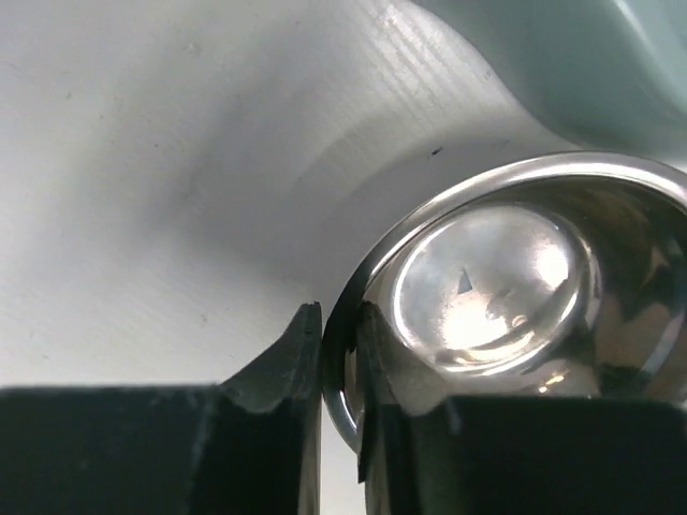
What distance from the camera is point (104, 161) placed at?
0.462 ft

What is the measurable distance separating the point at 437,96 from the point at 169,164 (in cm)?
9.3

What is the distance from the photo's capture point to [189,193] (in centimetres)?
14.7

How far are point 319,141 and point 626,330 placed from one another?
13.5cm

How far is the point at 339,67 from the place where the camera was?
0.130 m

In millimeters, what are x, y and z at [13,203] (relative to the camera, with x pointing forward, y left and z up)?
(146, 117, 21)

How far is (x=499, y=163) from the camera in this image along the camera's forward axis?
0.146 m

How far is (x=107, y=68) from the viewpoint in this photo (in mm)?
128

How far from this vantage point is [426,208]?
0.120 meters

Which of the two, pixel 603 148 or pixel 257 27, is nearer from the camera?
pixel 257 27

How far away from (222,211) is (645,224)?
5.60 inches

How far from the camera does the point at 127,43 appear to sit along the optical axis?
0.125 meters

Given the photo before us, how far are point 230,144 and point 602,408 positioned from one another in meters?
0.133

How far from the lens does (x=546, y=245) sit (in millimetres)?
159

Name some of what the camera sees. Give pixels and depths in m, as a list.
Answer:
- stand (559, 64): 0.120 m
- steel bowl (505, 279): 0.165 m

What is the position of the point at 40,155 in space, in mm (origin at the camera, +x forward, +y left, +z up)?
(139, 102, 36)

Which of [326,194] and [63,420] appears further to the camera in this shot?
[326,194]

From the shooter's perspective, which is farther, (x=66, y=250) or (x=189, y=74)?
(x=66, y=250)
